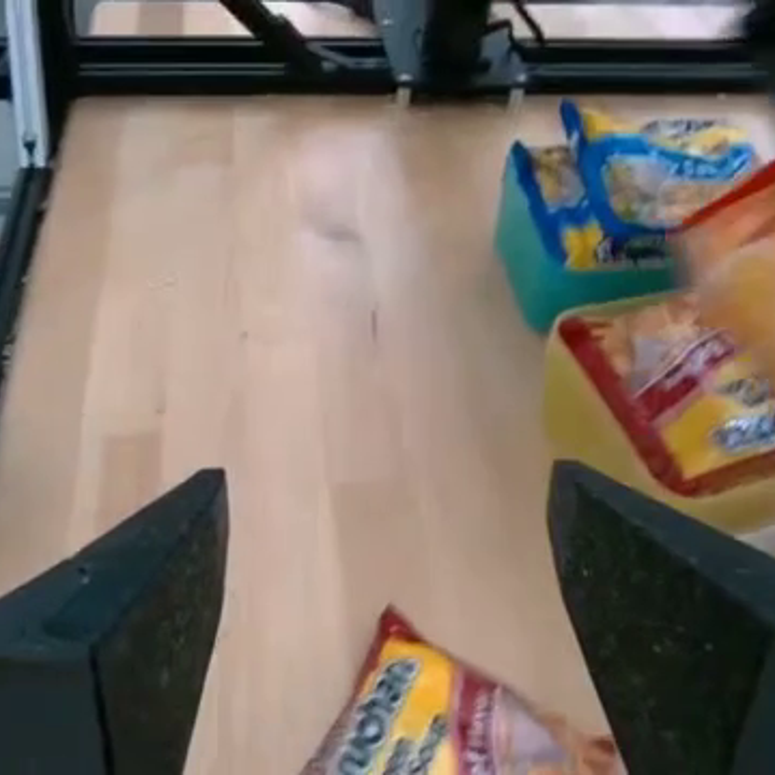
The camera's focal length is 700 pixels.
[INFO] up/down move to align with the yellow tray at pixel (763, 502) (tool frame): Down 4.4 inches
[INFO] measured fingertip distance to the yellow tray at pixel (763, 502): 11.8 inches
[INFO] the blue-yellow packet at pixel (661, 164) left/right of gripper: Right
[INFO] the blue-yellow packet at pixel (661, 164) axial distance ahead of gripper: 13.5 inches
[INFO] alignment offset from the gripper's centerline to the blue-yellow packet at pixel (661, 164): Right 7.7 inches; up 1.4 inches
